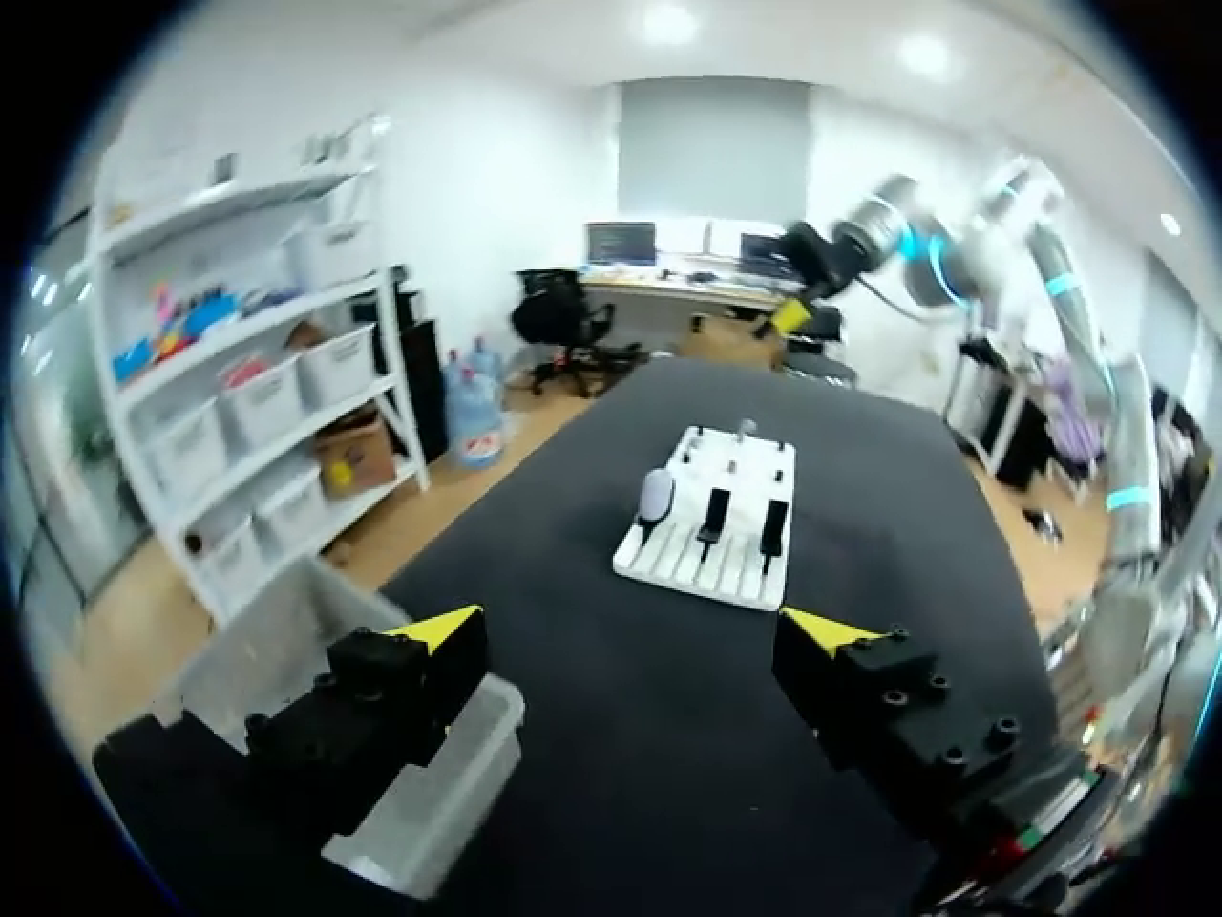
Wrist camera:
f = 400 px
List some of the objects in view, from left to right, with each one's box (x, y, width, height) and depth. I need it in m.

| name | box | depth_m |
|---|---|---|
| white storage basket | [256, 464, 72, 88] | 1.096 |
| white storage basket | [300, 325, 74, 80] | 1.142 |
| cardboard box | [315, 403, 80, 96] | 1.332 |
| blue water bottle | [447, 367, 57, 101] | 1.724 |
| blue water bottle | [468, 336, 36, 69] | 2.075 |
| black office chair | [510, 269, 132, 128] | 2.166 |
| wooden desk | [582, 277, 205, 34] | 2.383 |
| computer monitor | [588, 222, 69, 44] | 2.690 |
| white plastic tray | [613, 426, 183, 185] | 0.494 |
| cardboard box | [680, 315, 105, 56] | 1.679 |
| computer monitor | [739, 233, 57, 46] | 2.442 |
| black office chair | [783, 306, 74, 82] | 1.771 |

